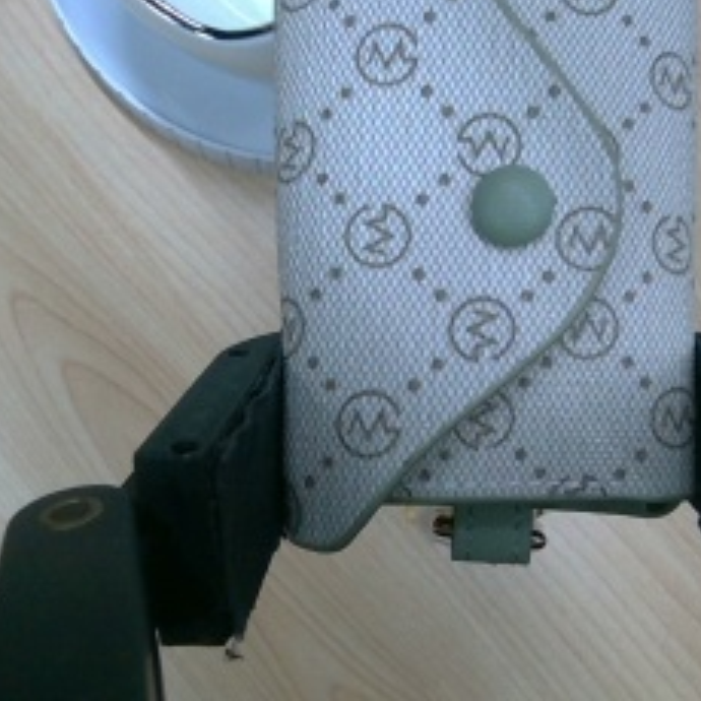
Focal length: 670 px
What would you say the width of the snap button is? Somewhere near 1.0 centimetres.
